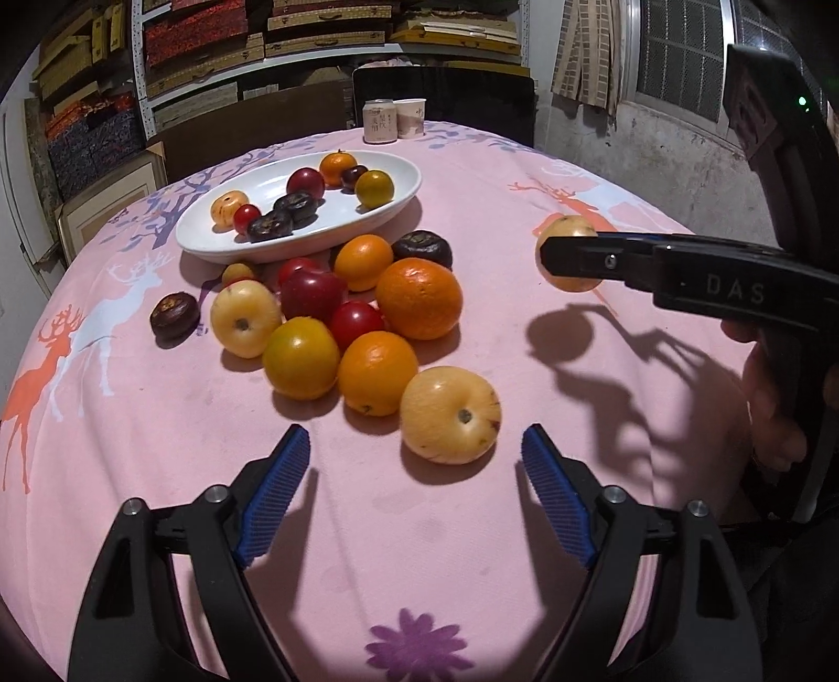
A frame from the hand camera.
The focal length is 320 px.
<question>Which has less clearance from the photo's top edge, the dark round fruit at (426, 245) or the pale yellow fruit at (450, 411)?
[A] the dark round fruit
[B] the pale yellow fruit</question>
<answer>[A]</answer>
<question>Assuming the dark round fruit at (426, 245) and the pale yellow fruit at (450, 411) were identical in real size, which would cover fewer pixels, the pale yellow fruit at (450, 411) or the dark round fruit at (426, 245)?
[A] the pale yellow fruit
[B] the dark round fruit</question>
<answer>[B]</answer>
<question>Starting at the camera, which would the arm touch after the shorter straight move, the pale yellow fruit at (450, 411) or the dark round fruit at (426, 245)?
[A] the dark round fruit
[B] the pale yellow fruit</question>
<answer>[B]</answer>
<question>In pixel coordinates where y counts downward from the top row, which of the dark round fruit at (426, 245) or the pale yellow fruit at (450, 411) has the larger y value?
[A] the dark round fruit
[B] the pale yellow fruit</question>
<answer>[B]</answer>
